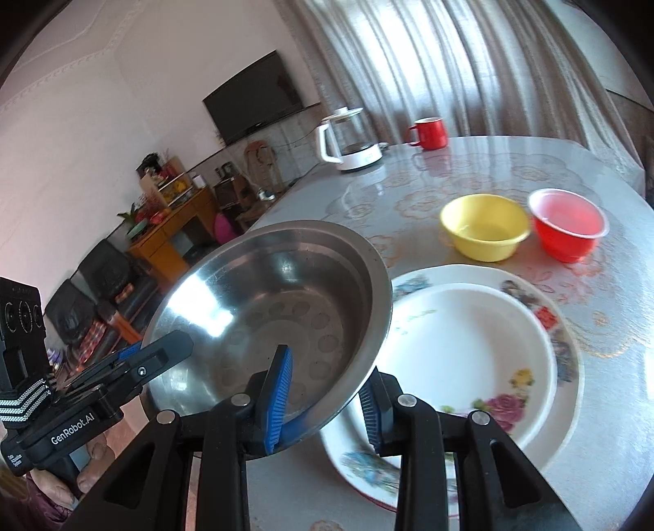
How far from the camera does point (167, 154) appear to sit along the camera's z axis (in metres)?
2.428

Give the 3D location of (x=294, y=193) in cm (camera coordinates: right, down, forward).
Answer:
(-7.5, -25.9, 66.7)

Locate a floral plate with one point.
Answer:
(568, 355)

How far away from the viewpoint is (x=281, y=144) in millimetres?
1988

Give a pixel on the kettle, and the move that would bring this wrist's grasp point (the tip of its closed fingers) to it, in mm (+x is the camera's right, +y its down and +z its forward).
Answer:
(348,141), offset (70, -422, 457)

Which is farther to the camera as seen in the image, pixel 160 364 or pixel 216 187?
pixel 216 187

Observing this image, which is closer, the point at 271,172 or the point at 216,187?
the point at 271,172

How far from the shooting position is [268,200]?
2.147 meters

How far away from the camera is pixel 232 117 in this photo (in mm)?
1874

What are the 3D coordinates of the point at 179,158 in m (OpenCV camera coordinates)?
(-1.763, -1.587, 2.462)

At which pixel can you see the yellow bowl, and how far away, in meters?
(484, 233), 0.269 meters

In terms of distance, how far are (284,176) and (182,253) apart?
1.631 m

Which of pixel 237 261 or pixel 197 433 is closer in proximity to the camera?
pixel 197 433

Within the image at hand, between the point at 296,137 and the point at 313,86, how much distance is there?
505mm

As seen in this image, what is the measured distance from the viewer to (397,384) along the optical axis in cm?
8.9

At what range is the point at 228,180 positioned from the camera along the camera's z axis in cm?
230.7

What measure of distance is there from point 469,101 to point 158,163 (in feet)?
10.647

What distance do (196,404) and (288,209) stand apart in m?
0.519

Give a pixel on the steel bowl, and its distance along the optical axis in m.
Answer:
[266, 310], 0.195 m

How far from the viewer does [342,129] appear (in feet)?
1.861

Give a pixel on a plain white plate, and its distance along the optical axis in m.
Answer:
(462, 347), 0.169 m

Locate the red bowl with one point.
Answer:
(568,230)

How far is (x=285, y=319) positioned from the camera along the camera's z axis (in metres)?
0.186
